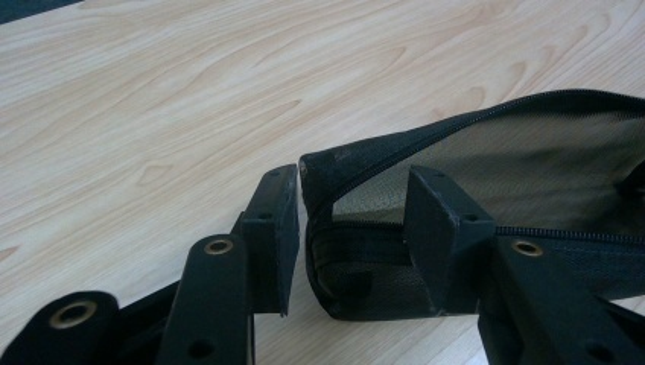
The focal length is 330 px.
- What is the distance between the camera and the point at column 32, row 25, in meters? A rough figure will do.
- 0.26m
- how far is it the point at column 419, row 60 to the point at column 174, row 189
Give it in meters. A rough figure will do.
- 0.20m
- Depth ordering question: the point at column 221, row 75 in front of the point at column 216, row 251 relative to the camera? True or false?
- False
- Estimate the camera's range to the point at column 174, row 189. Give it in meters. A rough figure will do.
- 0.19m
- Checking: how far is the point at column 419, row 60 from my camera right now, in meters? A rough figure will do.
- 0.25m
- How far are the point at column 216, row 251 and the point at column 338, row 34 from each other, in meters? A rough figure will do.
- 0.24m
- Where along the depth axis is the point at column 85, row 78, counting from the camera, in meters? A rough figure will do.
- 0.23m
